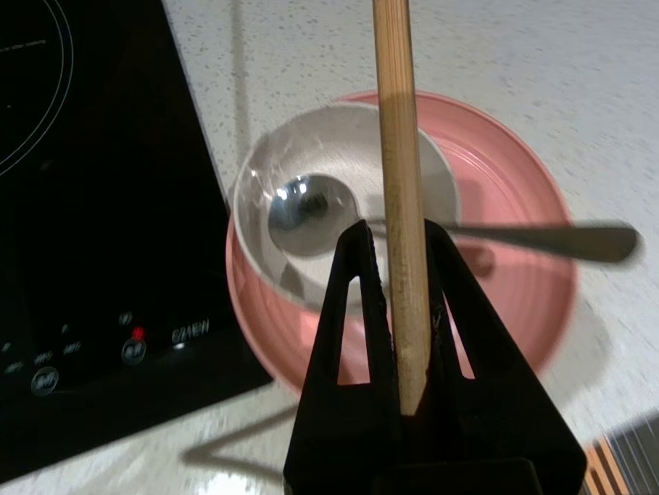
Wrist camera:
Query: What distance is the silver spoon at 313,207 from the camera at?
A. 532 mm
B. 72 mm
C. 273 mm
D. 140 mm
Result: C
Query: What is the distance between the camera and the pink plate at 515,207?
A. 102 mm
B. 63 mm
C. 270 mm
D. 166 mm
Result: C
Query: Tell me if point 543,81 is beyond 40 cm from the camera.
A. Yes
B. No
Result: B
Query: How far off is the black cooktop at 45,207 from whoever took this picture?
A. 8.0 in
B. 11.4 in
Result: B
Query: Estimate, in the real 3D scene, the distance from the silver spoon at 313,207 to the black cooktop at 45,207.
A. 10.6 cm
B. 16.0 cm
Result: B
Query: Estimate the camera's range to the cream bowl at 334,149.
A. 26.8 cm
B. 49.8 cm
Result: A
